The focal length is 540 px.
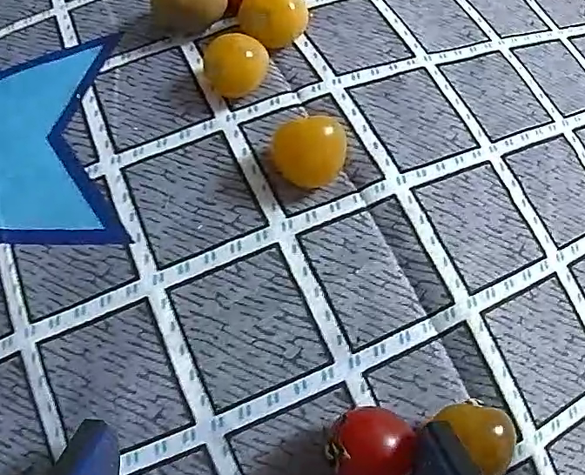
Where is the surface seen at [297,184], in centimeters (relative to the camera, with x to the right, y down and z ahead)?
(0.1, -1.5, 15.4)

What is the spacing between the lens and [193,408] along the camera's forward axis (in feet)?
0.427

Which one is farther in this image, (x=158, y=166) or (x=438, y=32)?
(x=438, y=32)

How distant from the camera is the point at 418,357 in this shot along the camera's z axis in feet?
0.460

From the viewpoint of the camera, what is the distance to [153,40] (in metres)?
0.183

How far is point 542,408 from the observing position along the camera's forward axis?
5.36 inches

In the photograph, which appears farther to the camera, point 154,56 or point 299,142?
point 154,56

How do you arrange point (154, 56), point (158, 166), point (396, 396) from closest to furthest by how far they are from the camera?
point (396, 396) → point (158, 166) → point (154, 56)

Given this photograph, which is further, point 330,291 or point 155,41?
point 155,41

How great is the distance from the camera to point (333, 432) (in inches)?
4.74

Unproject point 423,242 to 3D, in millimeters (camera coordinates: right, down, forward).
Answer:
(38, 1, 155)

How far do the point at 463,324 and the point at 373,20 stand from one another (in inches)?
4.77

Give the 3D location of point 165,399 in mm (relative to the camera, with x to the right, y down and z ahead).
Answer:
(-32, 41, 130)

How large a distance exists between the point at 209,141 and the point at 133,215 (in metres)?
0.034

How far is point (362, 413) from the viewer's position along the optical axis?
12.0 centimetres

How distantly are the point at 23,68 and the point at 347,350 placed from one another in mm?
152

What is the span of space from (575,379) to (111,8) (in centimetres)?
21.0

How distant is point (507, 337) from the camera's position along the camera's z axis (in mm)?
145

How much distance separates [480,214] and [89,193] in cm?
12.0

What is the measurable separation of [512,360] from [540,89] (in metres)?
0.111

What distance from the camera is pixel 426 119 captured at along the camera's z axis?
0.175m

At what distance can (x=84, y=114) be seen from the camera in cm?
16.7

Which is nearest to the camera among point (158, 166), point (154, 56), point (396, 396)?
point (396, 396)
